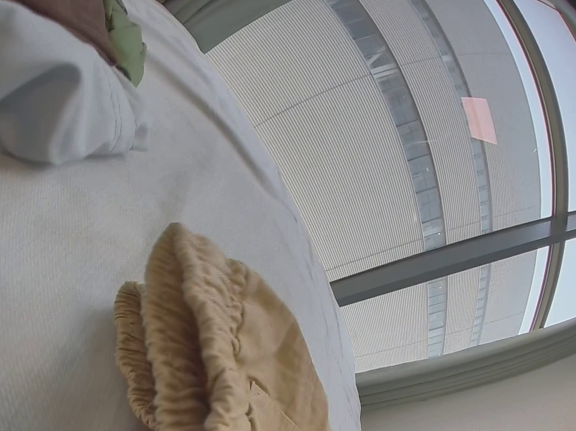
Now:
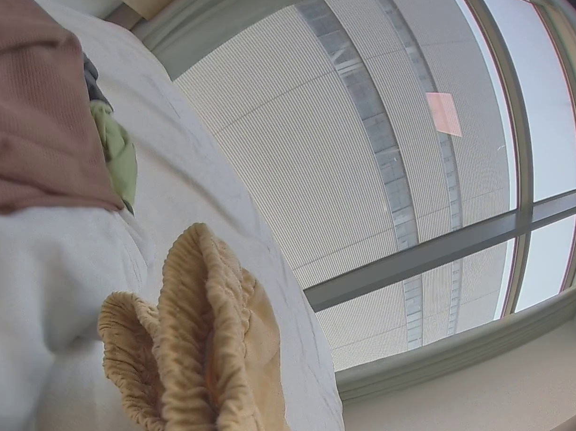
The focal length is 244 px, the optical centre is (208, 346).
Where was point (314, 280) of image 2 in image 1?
[341, 276]
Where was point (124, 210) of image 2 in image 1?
[121, 73]
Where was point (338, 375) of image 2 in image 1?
[359, 376]
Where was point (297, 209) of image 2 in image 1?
[326, 195]
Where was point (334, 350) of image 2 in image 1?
[355, 351]
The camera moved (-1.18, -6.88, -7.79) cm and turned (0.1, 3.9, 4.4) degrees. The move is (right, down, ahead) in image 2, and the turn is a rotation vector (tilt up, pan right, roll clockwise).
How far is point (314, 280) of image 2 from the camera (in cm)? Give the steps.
Match in image 1: (341, 276)
Lens distortion: too large to triangulate
Estimated depth ≈ 139.8 cm
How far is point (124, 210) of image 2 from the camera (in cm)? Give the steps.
Match in image 1: (121, 73)
Lens distortion: too large to triangulate
Estimated depth ≈ 17.4 cm
